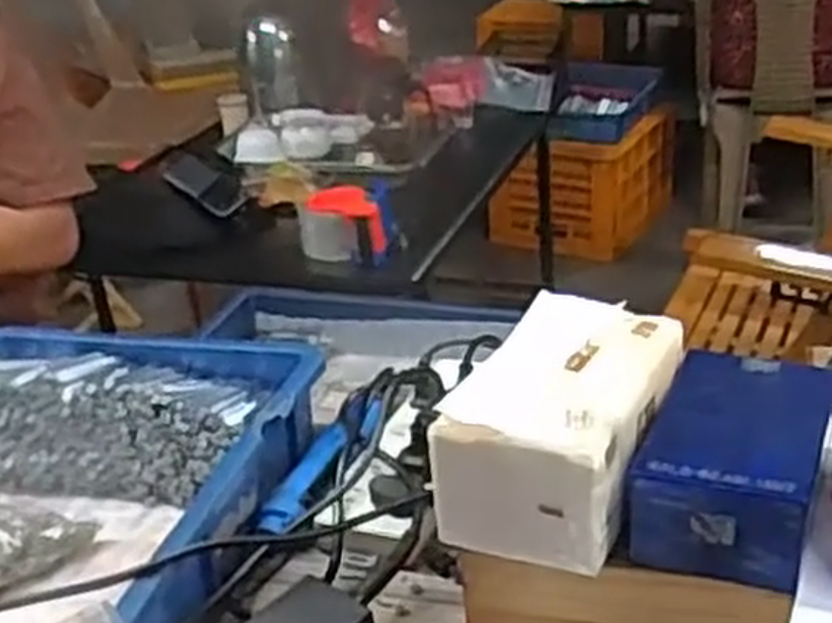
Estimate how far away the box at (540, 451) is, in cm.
64.1
